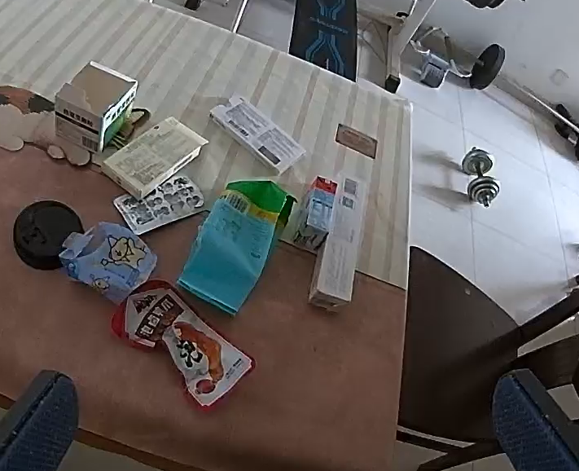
<question>Which is closest to the camera between point [507, 52] and point [373, 466]?
A. point [373, 466]
B. point [507, 52]</question>
<answer>A</answer>
<question>What's farther from the viewpoint: point [142, 110] or point [360, 123]?
A. point [360, 123]
B. point [142, 110]</question>
<answer>A</answer>
<question>Which is closer to where the photo was taken from, point [167, 271] or point [506, 138]?
A. point [506, 138]
B. point [167, 271]</question>
<answer>B</answer>
<question>Compute the norm of the vector from point [373, 466] to point [506, 138].
A. 100.0 centimetres
B. 65.1 centimetres
C. 236.0 centimetres
D. 153.6 centimetres</question>
<answer>C</answer>
<question>Point [313, 31] is how far from the camera?
A. 395.3 centimetres
B. 201.4 centimetres
C. 775.6 centimetres</question>
<answer>B</answer>
<question>Quick check: how far is point [313, 31] from point [507, 52]?
A. 277.4 centimetres
B. 133.9 centimetres</question>
<answer>B</answer>
